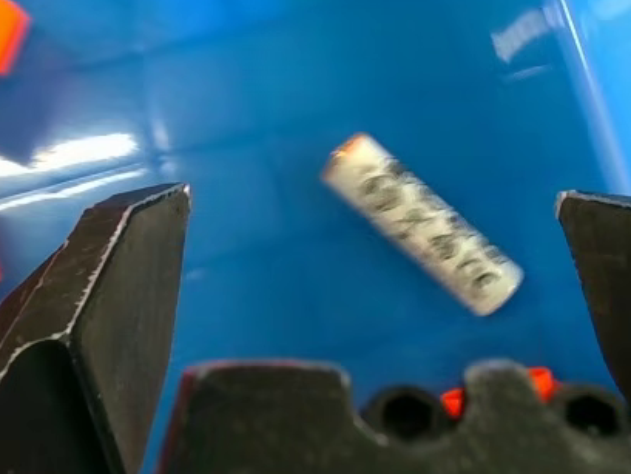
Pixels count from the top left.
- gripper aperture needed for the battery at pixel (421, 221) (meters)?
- 0.015 meters
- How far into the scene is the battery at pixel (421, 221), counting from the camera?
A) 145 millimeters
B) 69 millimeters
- A
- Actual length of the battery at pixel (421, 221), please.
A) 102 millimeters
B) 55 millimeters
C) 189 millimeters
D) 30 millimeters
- B
